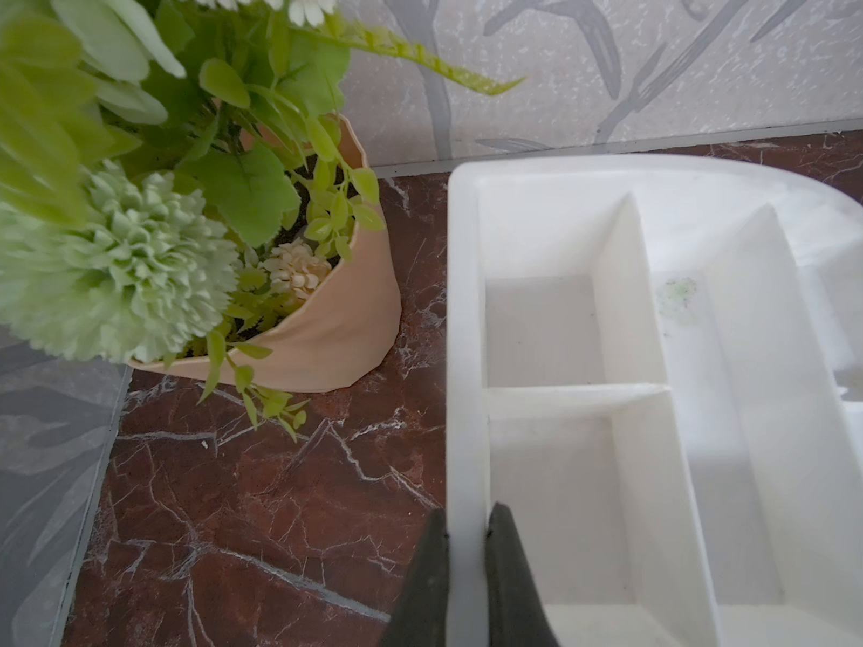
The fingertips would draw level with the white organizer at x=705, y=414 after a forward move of 2.4 in.
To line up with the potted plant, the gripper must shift left.
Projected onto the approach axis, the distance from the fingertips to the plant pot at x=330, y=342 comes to 6.0 in.
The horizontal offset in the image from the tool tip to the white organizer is 4.0 in to the right.
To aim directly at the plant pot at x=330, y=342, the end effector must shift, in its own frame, down.
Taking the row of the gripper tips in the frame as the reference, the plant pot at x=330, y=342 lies above it.
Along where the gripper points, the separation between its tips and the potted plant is 1.9 in.
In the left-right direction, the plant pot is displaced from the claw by 3.7 in to the left.
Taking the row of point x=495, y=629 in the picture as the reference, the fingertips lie above it.
